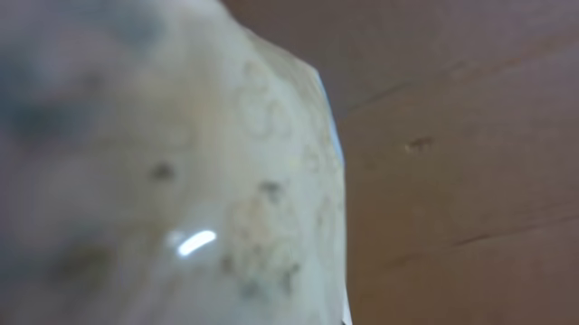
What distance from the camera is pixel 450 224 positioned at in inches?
9.10

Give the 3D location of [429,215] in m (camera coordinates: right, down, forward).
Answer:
(0.112, 0.043, 0.231)

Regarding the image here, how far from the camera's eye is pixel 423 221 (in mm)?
233

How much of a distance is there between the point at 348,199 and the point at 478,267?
0.406 feet

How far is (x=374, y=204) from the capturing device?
23.5cm

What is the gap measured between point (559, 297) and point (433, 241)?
0.12m

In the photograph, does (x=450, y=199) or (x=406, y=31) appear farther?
(x=450, y=199)

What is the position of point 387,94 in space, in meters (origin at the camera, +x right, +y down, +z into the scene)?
(0.070, -0.047, 0.205)

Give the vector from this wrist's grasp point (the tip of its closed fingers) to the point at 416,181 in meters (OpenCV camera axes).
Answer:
(0.099, -0.019, 0.128)

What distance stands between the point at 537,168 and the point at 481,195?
0.130ft

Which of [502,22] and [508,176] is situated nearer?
[502,22]

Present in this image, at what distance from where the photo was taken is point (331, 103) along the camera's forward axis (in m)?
0.21

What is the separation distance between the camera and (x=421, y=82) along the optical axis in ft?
0.65

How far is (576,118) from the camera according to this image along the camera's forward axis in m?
0.19

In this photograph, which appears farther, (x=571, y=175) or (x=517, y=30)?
(x=571, y=175)

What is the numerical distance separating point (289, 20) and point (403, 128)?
111 millimetres

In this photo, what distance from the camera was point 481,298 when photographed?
25.3cm

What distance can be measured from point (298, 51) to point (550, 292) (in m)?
0.28

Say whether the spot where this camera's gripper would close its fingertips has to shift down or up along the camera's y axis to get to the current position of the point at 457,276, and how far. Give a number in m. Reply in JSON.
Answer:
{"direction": "down", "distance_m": 0.064}

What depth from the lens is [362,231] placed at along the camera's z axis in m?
0.25

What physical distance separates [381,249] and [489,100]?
13.9 cm

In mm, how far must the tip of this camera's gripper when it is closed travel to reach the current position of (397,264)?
191

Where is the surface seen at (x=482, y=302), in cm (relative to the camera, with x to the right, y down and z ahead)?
(17.2, 12.5, 25.5)

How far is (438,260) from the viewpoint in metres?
0.24
